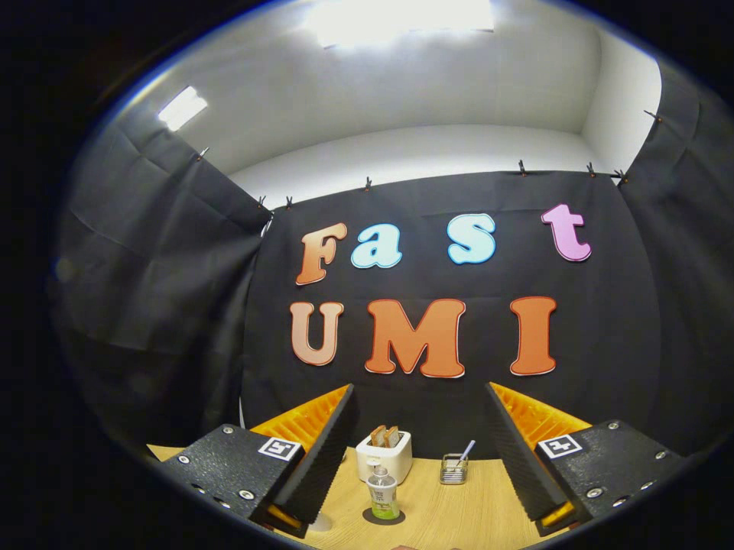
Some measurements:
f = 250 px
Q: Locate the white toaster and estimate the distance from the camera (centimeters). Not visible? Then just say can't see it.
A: <384, 456>, 45.3 cm
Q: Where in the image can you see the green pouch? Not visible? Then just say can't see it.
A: can't see it
